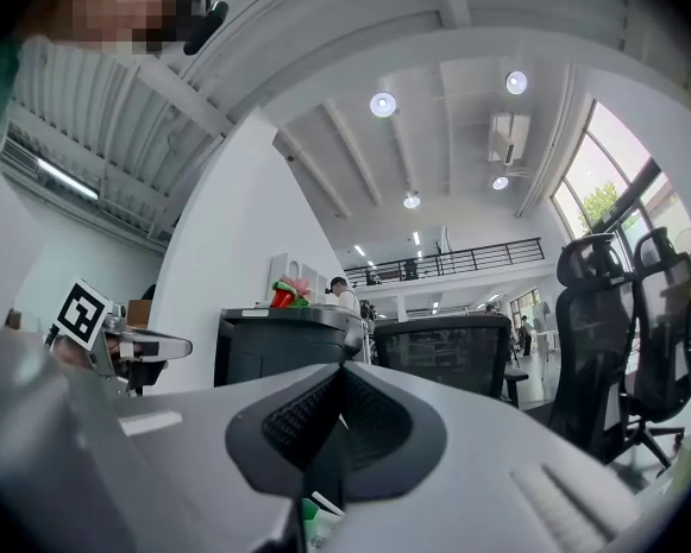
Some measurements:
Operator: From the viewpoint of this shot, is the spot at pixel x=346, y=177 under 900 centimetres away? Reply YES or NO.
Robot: YES
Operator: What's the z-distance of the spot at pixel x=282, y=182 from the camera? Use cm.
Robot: 256.8 centimetres or so.
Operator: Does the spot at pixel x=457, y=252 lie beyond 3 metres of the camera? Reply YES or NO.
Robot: YES
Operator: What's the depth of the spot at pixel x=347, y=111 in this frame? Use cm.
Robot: The camera is 365.7 centimetres from the spot at pixel x=347, y=111.
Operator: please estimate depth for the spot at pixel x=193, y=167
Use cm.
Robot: Depth: 132.2 centimetres.
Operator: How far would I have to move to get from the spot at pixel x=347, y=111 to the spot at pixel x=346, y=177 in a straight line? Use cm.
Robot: About 222.8 centimetres, straight-line.
